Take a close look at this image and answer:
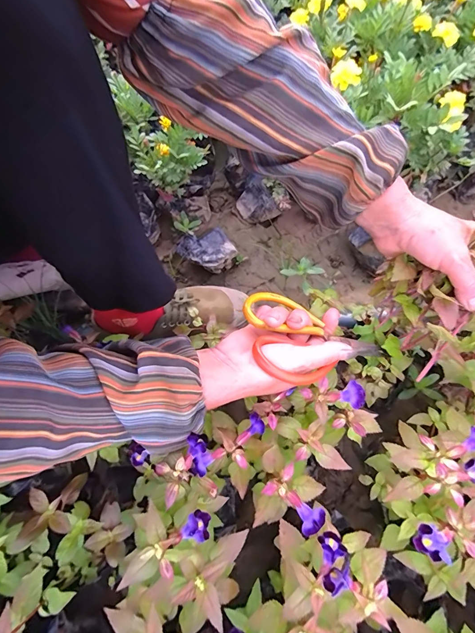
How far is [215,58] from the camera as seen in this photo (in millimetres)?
232

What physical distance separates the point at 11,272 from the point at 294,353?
41.5 cm

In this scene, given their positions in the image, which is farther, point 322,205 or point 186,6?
point 322,205

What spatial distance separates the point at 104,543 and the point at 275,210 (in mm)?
499

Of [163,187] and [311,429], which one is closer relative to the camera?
[311,429]

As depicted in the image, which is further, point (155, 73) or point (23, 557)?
point (23, 557)

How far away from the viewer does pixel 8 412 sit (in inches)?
8.04

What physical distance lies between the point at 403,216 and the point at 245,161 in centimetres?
15.7

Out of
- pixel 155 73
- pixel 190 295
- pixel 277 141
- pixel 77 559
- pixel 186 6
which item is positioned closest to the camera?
pixel 186 6

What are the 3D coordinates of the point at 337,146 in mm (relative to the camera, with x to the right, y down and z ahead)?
(81, -138, 257)

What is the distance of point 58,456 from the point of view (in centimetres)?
22.0

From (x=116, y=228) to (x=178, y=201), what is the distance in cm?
30.8

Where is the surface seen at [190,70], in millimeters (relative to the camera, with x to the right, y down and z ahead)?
(-34, -180, 233)

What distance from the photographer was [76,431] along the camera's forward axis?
219 mm

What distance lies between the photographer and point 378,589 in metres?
0.224

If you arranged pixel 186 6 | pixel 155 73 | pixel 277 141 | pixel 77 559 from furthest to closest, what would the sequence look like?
pixel 77 559
pixel 277 141
pixel 155 73
pixel 186 6

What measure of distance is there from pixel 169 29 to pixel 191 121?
62mm

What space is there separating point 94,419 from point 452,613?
1.112ft

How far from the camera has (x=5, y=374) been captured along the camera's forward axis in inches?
8.24

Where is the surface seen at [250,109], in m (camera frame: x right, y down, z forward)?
(0.011, -0.166, 0.255)

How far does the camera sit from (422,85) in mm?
396

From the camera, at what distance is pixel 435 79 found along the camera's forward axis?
399 mm

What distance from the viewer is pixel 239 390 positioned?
26.2 centimetres
